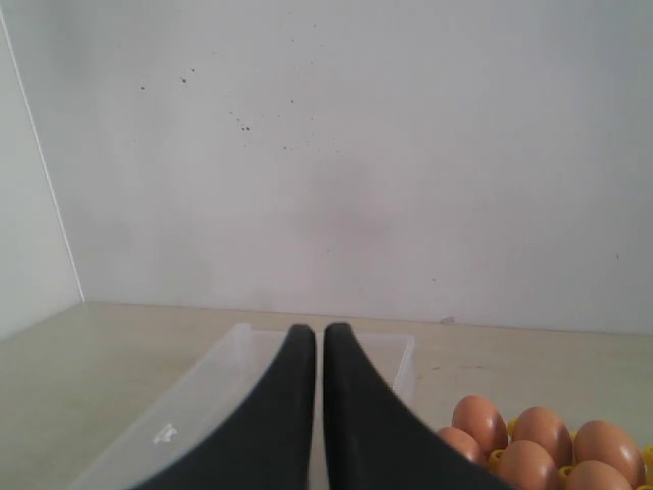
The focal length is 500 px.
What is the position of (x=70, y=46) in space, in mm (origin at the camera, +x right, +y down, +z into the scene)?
(-439, -308, 880)

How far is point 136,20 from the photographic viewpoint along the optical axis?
79.9 centimetres

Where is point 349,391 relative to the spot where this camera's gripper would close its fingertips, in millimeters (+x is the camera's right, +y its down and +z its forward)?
(5, -3, -34)

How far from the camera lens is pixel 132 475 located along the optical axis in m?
0.499

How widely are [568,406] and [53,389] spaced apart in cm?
66.3

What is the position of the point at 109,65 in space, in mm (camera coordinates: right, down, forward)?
(-361, -266, 854)

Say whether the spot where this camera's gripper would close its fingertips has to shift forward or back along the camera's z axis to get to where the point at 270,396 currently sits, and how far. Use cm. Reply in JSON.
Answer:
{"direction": "back", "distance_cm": 3.7}

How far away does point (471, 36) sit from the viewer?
59.6 cm

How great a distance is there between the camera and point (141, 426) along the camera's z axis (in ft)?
1.649

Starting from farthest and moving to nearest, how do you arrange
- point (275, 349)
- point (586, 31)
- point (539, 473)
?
point (275, 349), point (586, 31), point (539, 473)

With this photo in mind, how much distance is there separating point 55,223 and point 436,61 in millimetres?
842

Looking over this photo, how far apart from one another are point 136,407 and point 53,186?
0.577m

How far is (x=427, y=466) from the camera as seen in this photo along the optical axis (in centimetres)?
6.5

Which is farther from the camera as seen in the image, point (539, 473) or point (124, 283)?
point (124, 283)

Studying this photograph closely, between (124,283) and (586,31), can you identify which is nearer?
(586,31)

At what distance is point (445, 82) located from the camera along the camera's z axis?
0.625 m

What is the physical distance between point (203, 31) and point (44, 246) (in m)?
0.588

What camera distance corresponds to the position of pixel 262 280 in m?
0.857

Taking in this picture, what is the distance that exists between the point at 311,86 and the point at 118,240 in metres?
0.526

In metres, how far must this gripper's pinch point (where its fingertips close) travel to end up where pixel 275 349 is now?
0.537

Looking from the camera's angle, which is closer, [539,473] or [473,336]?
[539,473]

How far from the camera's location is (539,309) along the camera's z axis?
0.664 meters

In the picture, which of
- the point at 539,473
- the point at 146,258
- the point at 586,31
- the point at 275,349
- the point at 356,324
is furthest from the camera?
the point at 146,258

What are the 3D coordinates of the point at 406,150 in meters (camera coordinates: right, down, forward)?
(0.110, -0.098, 0.674)

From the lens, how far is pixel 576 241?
0.617 metres

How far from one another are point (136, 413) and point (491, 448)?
1.392 feet

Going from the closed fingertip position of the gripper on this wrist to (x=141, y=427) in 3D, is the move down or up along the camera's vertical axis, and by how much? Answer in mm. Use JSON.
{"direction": "down", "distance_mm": 169}
